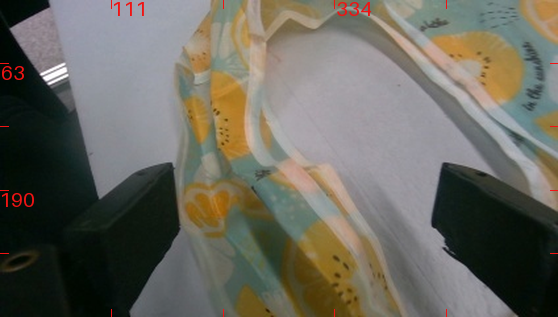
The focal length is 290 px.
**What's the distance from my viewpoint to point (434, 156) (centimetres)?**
~12.8 centimeters

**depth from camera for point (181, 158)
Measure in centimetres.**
~14.2 centimeters

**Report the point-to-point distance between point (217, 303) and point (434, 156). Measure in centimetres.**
~11.2 centimeters

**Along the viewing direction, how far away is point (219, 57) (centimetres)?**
~13.0 centimeters

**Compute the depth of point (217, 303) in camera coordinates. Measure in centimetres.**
~11.5 centimeters

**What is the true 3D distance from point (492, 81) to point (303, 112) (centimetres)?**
~9.2 centimeters

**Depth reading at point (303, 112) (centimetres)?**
~14.6 centimeters

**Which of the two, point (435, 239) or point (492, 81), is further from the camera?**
Point (492, 81)

